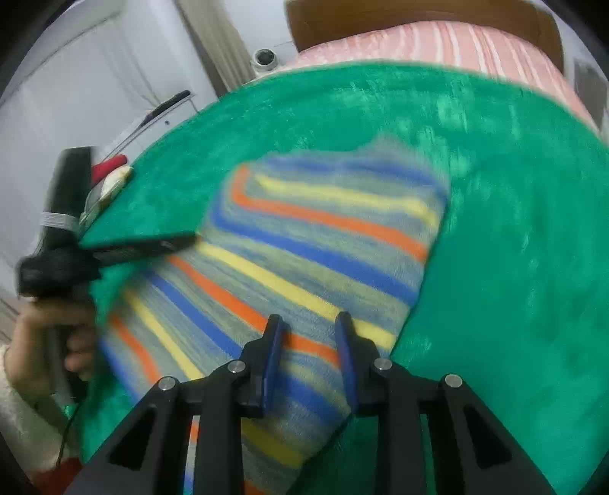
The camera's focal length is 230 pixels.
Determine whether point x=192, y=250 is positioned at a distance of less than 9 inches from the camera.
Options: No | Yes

Yes

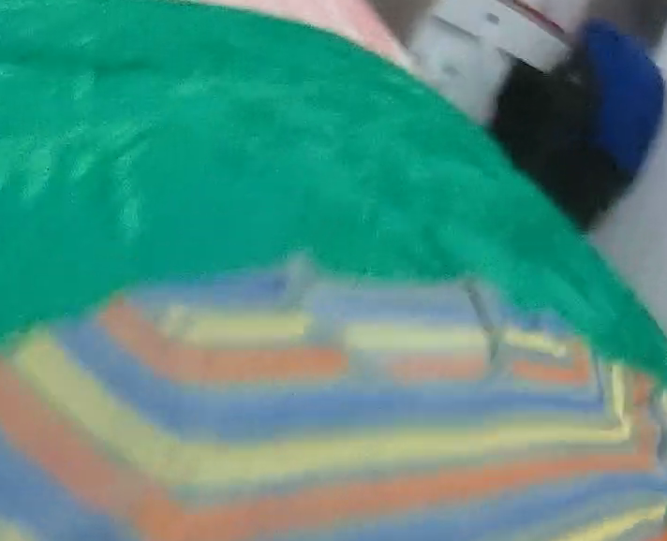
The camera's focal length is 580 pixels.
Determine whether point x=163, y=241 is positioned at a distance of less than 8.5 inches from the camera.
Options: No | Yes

No

